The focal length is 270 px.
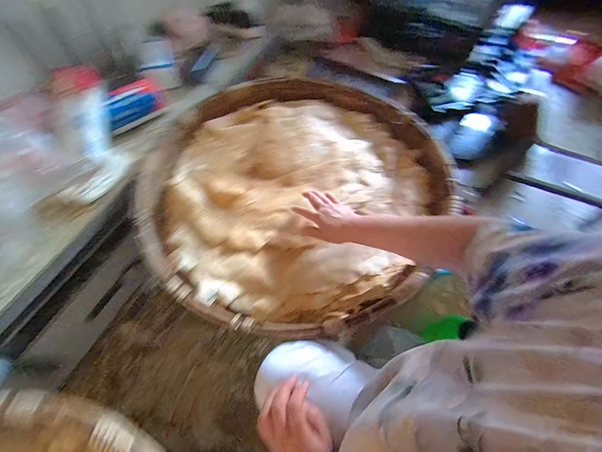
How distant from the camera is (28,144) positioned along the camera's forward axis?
0.573 m

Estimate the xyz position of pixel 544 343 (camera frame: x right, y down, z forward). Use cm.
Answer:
(17.7, 8.5, 20.0)

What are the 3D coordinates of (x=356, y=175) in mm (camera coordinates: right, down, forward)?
(140, -129, 698)

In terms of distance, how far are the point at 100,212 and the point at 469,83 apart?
154.6 centimetres

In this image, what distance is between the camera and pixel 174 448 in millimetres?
737

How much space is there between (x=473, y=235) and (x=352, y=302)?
9.98 inches

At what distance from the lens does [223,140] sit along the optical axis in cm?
75.4

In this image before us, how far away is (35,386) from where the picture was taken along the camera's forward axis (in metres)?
0.651

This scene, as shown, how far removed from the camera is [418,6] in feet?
4.173

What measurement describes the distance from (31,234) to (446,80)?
160.3 cm

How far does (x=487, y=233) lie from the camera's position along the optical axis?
1.244ft

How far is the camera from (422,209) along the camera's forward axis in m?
0.648

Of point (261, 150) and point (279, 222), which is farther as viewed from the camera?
point (261, 150)

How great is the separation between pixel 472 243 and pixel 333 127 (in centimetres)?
51.5

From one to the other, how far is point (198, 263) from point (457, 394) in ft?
1.659

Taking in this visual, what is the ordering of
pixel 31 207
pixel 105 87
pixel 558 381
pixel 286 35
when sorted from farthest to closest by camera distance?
pixel 286 35
pixel 105 87
pixel 31 207
pixel 558 381

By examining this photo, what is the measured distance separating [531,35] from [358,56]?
0.685 meters

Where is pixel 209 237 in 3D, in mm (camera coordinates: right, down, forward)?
(-206, 25, 620)

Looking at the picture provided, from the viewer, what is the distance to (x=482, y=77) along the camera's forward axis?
132.0 centimetres

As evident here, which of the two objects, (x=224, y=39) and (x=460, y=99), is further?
(x=460, y=99)

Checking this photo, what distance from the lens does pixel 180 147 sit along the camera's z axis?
2.426 feet

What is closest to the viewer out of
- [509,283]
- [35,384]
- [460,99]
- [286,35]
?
[509,283]

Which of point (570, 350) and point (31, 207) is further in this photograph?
point (31, 207)
